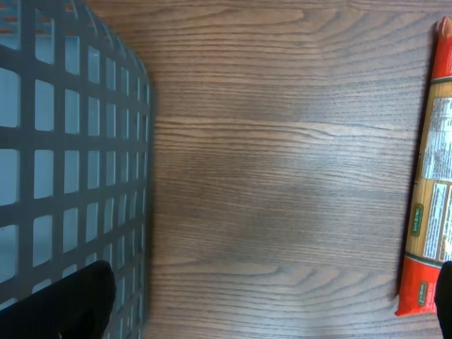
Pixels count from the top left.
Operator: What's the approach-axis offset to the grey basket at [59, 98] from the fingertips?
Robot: about 11.9cm
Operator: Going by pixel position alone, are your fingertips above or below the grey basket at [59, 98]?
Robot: below
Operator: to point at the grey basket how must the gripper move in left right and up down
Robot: 13.1cm left, 2.9cm up
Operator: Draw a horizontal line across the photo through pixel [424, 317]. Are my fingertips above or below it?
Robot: above
